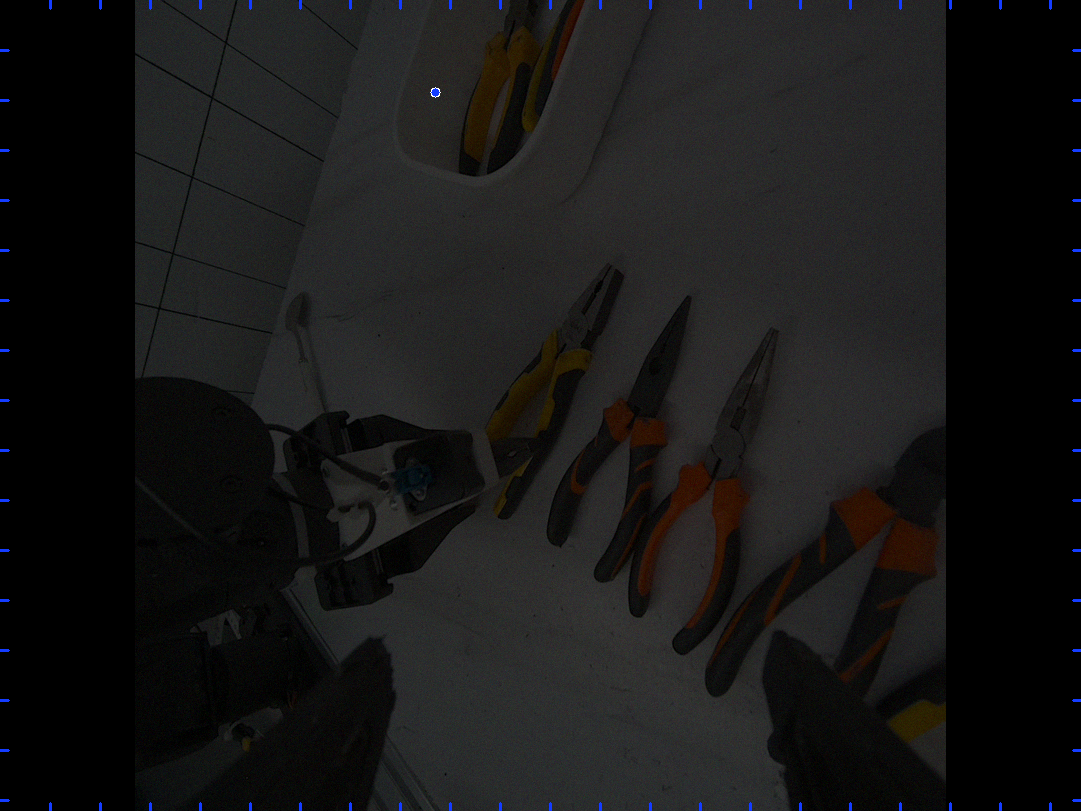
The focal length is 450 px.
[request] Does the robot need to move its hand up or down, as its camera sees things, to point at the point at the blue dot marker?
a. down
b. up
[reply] b
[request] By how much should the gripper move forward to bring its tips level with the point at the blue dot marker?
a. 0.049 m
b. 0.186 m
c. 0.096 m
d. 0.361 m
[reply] d
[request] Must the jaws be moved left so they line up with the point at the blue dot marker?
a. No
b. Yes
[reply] b
